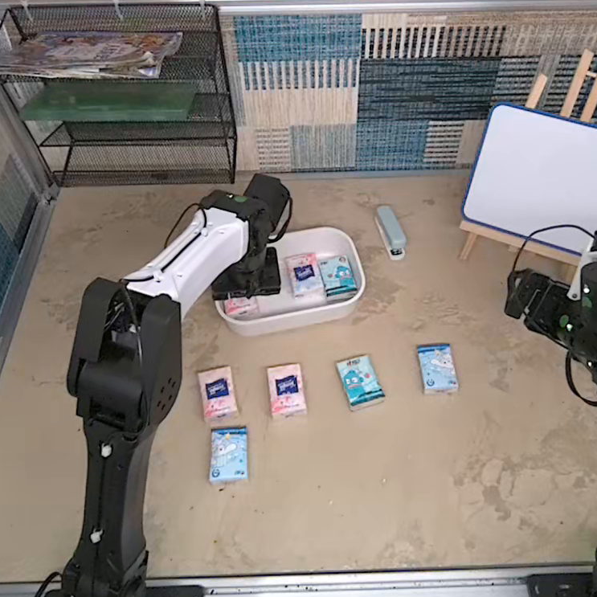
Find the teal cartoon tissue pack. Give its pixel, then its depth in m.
(358, 378), 0.925 m
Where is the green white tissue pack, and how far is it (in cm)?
(337, 273), 104.1 cm
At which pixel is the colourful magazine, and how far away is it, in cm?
(32, 59), 84.4 cm
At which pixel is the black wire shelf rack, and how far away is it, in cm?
(73, 153), 115.7 cm
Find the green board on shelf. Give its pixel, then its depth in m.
(56, 100), 1.002 m
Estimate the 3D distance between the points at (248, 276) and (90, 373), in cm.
31.3
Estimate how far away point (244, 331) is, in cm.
98.8
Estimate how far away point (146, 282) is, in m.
0.593
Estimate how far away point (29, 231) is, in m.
1.210
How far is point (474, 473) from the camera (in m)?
0.864
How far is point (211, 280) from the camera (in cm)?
67.6
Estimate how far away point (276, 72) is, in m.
1.089
